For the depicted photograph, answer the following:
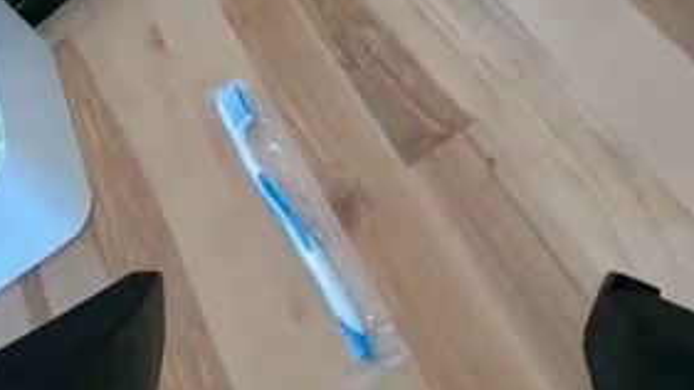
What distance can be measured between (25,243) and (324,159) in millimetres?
184

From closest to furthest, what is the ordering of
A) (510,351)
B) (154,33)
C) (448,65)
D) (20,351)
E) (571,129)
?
(20,351), (510,351), (571,129), (448,65), (154,33)

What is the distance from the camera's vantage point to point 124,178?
1.576 feet

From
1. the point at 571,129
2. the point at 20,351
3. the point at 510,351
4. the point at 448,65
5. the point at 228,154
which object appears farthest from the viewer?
the point at 228,154

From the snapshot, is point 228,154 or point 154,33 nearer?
point 228,154

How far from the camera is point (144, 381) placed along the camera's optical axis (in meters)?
0.10

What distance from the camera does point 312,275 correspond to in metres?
0.40

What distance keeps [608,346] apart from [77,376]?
0.210 feet

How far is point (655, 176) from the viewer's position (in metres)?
0.35

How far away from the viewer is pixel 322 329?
38.7 cm

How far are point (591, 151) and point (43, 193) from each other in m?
0.29

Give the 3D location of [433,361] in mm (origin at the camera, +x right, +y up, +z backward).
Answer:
(38, -73, -358)

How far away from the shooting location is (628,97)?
1.202 feet

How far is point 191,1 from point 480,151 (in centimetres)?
23.5

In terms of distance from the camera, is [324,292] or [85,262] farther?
[85,262]

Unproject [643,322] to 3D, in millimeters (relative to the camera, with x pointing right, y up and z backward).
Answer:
(34, -14, -93)

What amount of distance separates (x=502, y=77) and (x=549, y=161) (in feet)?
0.17

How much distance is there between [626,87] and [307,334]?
0.613ft

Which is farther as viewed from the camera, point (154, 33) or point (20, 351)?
point (154, 33)

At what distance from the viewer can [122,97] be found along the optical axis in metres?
0.51

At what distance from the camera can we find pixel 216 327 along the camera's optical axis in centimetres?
41.2

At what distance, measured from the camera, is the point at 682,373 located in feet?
0.28

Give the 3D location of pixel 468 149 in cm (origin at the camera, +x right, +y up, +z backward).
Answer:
(5.8, 2.2, -39.1)
